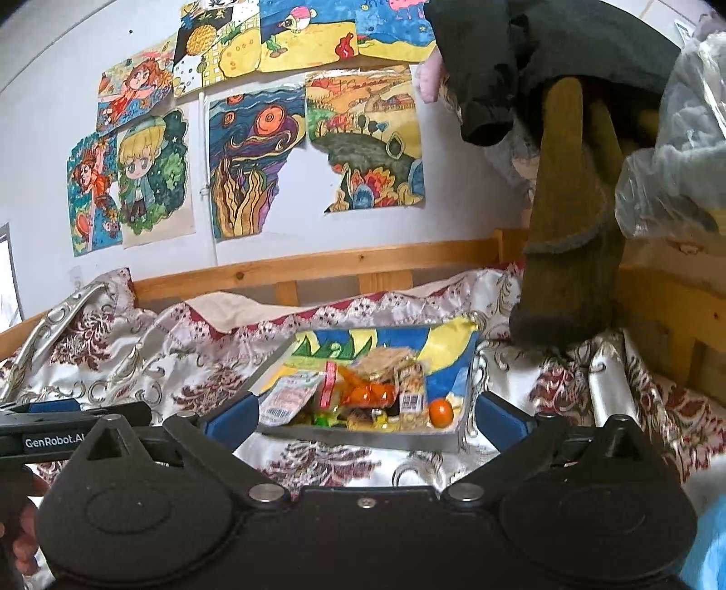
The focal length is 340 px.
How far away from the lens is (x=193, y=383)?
60.8cm

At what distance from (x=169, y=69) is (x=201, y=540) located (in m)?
1.048

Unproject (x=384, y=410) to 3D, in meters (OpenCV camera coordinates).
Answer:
(0.022, 0.124, 0.425)

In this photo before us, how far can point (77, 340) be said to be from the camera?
1.683 feet

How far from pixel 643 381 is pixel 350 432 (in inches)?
12.92

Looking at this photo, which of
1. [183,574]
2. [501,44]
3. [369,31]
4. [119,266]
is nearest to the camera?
[183,574]

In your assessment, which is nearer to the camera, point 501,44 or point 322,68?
point 501,44

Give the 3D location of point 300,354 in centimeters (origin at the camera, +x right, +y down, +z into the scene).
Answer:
(-12.7, 7.7, 63.7)

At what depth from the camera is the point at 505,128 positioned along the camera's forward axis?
1.289 feet

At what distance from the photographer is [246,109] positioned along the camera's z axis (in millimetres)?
688

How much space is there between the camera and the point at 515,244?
2.272ft

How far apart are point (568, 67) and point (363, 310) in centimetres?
54.2

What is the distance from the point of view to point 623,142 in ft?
0.997

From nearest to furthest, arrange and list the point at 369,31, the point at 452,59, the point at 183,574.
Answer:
the point at 183,574 < the point at 452,59 < the point at 369,31

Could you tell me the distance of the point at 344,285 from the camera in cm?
74.7

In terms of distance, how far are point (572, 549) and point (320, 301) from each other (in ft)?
2.414

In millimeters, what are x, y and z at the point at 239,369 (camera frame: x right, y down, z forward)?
(-257, 112, 647)

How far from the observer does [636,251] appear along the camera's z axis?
1.133 ft

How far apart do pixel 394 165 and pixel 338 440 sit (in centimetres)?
61.1

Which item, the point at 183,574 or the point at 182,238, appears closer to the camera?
the point at 183,574

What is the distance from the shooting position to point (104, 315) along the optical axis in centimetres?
55.8

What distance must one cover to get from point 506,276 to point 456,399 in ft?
0.832

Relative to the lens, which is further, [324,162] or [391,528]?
[324,162]
